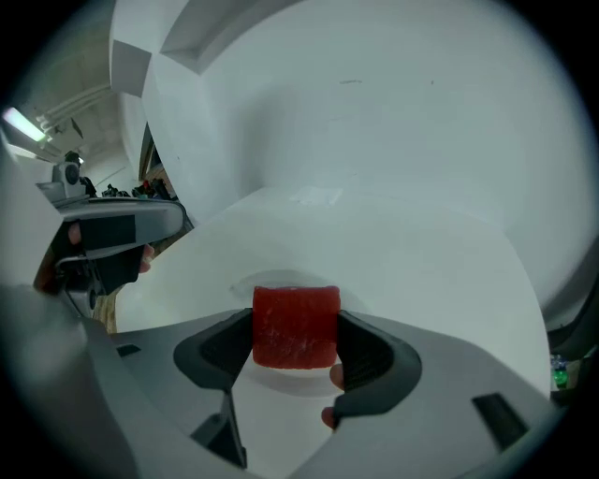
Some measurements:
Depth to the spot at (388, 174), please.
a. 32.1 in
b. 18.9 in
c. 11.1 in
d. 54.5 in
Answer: c
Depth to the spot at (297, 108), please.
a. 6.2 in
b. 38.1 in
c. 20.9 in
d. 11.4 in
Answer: d
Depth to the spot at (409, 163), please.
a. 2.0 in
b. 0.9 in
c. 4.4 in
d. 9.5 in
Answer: d
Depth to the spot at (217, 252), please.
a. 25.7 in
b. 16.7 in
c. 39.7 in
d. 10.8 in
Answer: d
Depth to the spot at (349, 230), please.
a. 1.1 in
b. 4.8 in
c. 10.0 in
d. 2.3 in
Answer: c
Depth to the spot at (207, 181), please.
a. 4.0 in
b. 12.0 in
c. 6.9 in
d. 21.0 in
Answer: d
